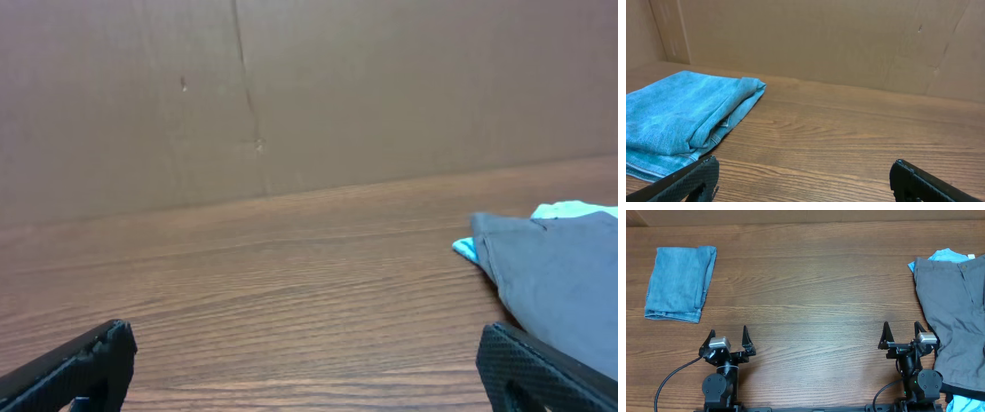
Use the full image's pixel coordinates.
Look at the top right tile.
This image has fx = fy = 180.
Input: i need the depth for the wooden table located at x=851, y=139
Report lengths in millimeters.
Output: 378 mm
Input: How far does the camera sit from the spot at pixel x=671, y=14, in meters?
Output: 0.561 m
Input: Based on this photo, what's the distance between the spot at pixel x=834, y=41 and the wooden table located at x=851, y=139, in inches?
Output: 12.8 in
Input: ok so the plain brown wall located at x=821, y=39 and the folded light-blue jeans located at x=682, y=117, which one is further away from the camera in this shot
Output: the plain brown wall
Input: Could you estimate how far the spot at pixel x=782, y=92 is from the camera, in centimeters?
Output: 53.1 cm
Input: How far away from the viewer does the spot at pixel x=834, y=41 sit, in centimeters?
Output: 56.3 cm
